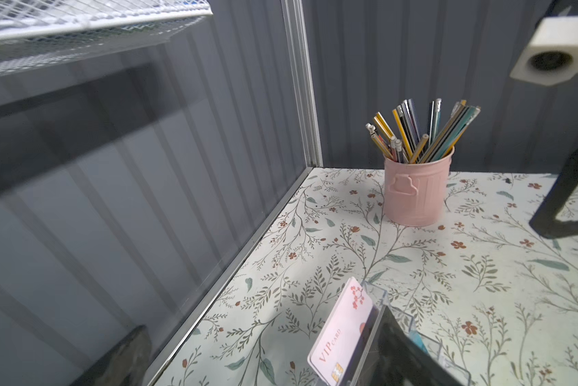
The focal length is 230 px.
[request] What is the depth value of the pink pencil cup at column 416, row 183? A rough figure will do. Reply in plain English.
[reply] Its depth is about 355 millimeters.
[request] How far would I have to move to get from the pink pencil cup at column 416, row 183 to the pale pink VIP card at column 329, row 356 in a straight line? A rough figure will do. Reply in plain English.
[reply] approx 288 millimeters
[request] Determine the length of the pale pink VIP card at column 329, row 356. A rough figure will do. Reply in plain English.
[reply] It's 82 millimeters long.
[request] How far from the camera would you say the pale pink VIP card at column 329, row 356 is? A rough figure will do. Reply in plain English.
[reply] Close to 188 millimeters.
